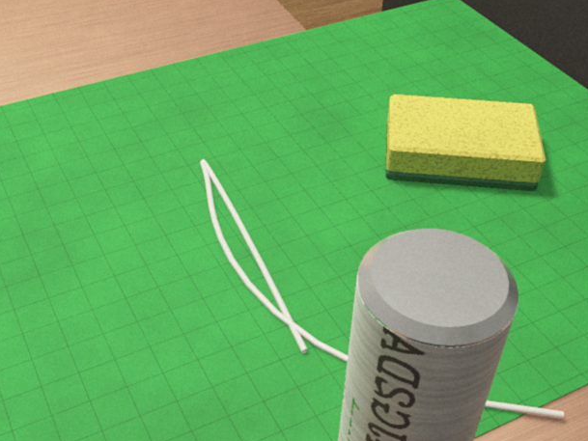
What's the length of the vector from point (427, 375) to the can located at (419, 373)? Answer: about 0.1 inches
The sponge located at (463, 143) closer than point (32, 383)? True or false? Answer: false
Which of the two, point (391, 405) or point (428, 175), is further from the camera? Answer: point (428, 175)
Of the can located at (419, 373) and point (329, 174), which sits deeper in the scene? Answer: point (329, 174)
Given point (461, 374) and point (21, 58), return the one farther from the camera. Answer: point (21, 58)
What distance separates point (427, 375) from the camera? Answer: about 10.1 inches
